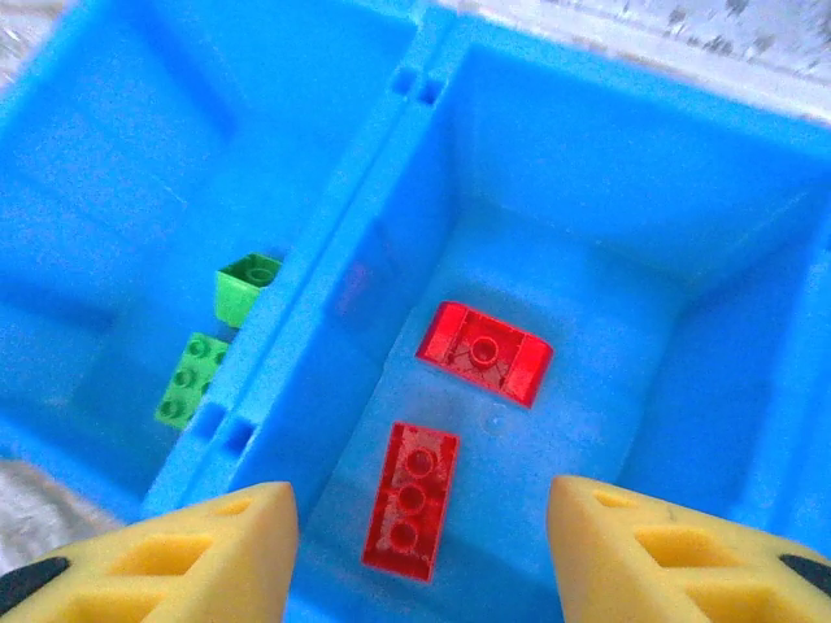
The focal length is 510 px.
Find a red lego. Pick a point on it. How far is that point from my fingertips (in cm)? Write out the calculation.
Where the fingertips would meet: at (423, 503), depth ≈ 9.3 cm
Red lego: at (413, 489), depth ≈ 23.2 cm
Ahead = object depth − fingertip depth = 23.2 − 9.3 = 13.9 cm
Right of the fingertips ≈ -0.3 cm
Down from the fingertips ≈ 4.6 cm
Straight-line distance = √(ahead² + right² + down²) = √(13.9² + (-0.3)² + 4.6²) = 14.6 cm
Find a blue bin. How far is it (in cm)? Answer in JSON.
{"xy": [630, 214], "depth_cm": 23.6}
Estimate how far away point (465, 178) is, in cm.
26.2
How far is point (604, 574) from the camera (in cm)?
6.8
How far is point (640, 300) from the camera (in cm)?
26.3
